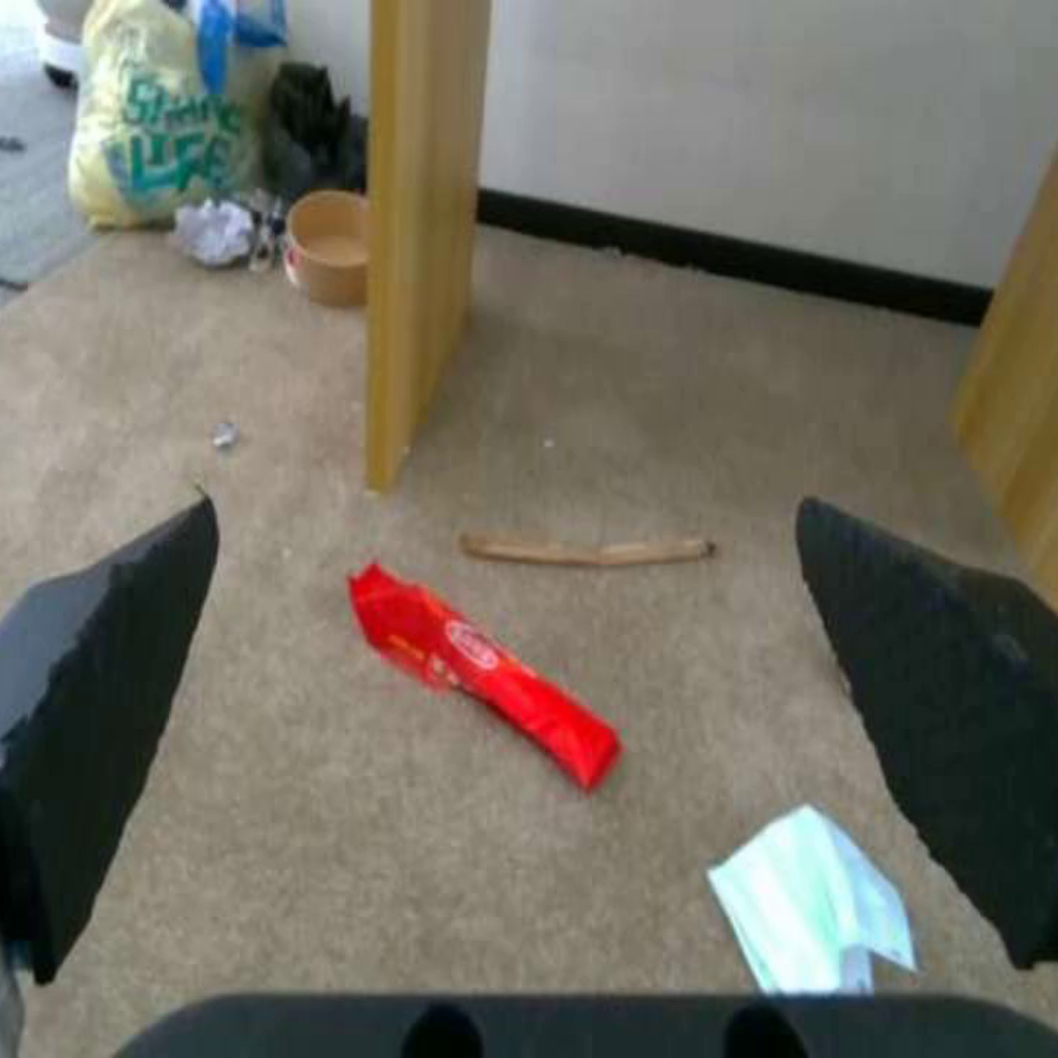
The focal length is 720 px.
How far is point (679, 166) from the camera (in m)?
1.150
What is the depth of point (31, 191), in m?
1.217
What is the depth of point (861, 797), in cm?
54.6
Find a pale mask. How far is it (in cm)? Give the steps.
Pixel: (817, 901)
Opposite edges: (740, 945), (884, 875)
Span in pixels = sqrt((884 - 740)**2 + (945 - 875)**2) = 160 px
Physical span ~ 9.7 cm
Depth = focal length * physical span / span in pixels = 720 * 9.7 / 160 = 43.6 cm
